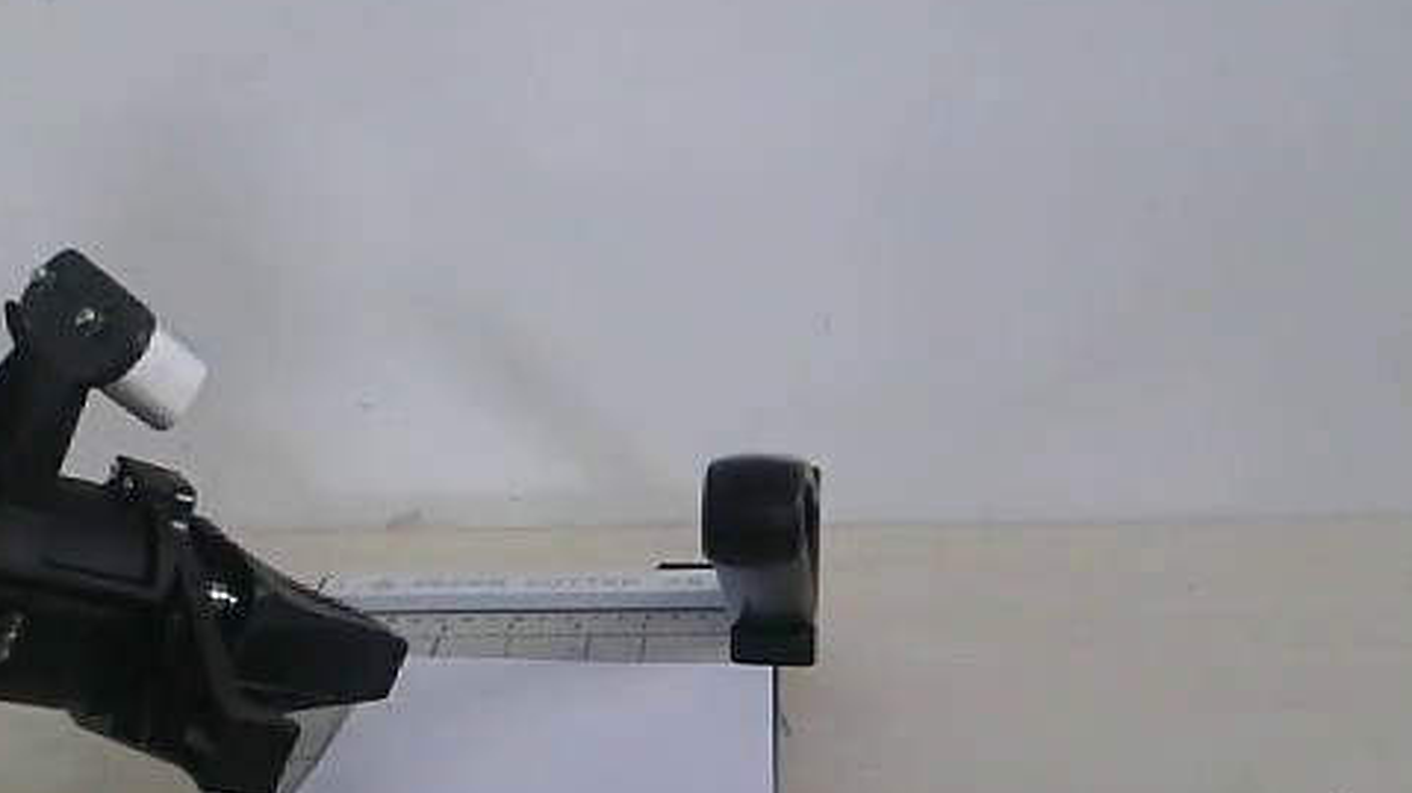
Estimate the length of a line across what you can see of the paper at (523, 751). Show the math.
Actual span ~ 14.4 cm
Endpoints: (330, 747), (772, 758)
Span in pixels = sqrt((772 - 330)**2 + (758 - 747)**2) = 442 px
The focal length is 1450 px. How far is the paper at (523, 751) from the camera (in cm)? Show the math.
Depth = focal length * actual span / span in pixels = 1450 * 14.4 / 442 = 47.2 cm
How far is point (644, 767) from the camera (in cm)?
45.0
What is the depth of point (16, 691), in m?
0.360
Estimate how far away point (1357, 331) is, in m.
0.620
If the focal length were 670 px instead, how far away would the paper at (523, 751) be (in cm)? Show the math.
Depth = focal length * actual span / span in pixels = 670 * 14.4 / 442 = 21.8 cm
